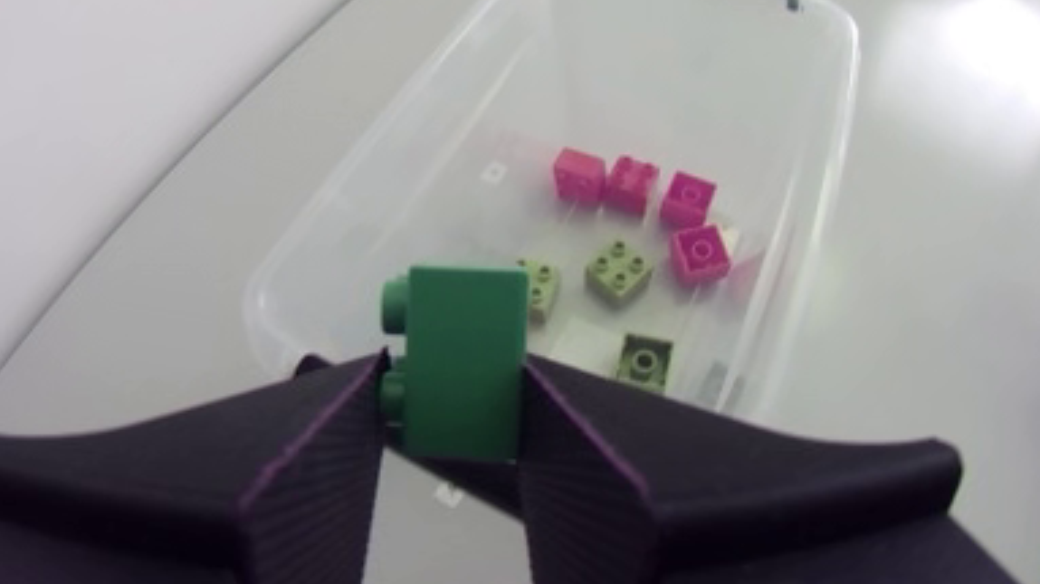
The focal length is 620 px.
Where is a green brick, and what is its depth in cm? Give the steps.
Position in the image: (452, 305)
Edges: (449, 454), (456, 270)
Span in the image = sqrt((456 - 449)^2 + (454 - 270)^2) = 184 px
True span: about 3.2 cm
Depth = focal length * true span / span in the image = 620 * 3.2 / 184 = 10.8 cm
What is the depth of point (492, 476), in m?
0.17
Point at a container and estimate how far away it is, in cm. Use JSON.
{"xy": [655, 61], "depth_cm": 35.9}
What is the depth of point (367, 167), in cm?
25.9
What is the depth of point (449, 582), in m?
0.30
